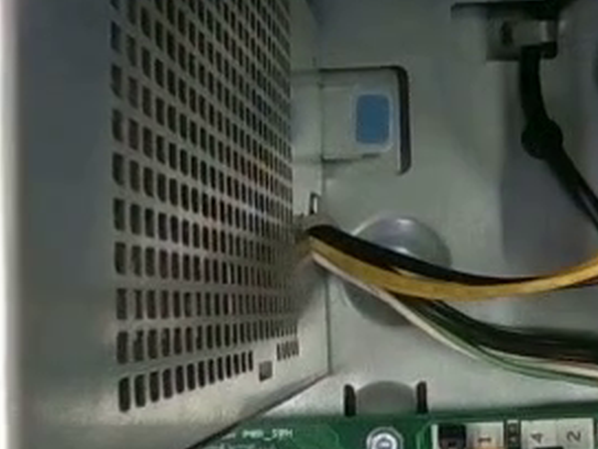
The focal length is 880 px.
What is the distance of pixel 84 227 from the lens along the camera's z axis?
0.078m

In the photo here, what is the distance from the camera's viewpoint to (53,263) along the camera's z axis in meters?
0.072

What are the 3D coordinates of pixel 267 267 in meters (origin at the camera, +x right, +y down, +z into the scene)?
(-0.005, 0.007, 0.151)

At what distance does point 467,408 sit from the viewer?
8.02 inches

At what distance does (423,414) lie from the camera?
0.198 metres

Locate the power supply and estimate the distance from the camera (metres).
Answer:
(78, 117), 0.078 metres

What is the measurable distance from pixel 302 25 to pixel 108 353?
5.07 inches

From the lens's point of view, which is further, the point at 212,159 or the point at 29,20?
the point at 212,159

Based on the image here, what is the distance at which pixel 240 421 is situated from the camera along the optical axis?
12.6 centimetres

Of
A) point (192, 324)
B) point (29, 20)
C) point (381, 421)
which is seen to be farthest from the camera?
point (381, 421)

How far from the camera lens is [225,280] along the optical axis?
12.3 centimetres

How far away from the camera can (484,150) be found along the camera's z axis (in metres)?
0.211

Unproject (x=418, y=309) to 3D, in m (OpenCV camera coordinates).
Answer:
(0.026, 0.018, 0.189)

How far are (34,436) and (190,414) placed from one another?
0.126 feet

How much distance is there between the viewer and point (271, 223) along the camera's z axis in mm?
157

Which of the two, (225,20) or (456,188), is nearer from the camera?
(225,20)

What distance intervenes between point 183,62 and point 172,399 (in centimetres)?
4.0

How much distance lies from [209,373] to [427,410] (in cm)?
10.6
